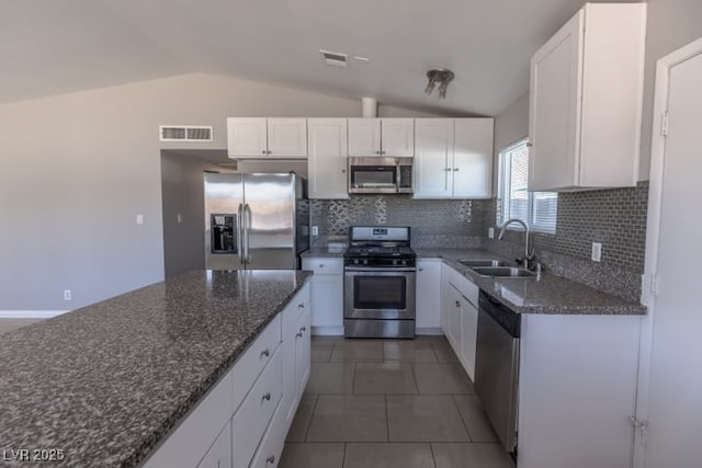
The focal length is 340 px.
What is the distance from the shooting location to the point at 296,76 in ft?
11.6

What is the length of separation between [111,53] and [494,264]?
4091 mm

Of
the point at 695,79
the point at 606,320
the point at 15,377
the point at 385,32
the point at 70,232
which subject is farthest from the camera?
the point at 70,232

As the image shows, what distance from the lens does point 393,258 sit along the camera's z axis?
3.37 m

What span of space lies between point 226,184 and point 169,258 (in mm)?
1732

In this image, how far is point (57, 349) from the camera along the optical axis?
3.49 ft

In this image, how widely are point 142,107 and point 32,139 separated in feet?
4.56

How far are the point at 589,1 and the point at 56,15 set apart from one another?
3.59 m

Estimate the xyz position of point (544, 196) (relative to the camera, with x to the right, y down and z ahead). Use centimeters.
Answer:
(150, -29, 265)

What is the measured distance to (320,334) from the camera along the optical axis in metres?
3.58

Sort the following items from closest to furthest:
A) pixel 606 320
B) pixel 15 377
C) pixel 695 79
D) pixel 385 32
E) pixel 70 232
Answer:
pixel 15 377, pixel 695 79, pixel 606 320, pixel 385 32, pixel 70 232

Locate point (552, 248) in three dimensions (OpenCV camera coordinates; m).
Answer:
(1.45, 0.10, 2.47)

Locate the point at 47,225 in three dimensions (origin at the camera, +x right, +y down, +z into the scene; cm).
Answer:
(-372, -11, 420)

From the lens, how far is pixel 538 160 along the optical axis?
203cm

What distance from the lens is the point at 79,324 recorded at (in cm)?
128

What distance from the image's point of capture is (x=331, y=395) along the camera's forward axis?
8.00 feet

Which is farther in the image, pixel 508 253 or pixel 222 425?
pixel 508 253

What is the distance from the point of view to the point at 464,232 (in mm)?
4039

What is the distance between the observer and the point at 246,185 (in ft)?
10.9

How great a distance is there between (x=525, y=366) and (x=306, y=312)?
1329 mm

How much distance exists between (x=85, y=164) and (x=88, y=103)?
725 mm

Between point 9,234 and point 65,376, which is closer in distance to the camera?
point 65,376

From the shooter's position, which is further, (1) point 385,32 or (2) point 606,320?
(1) point 385,32
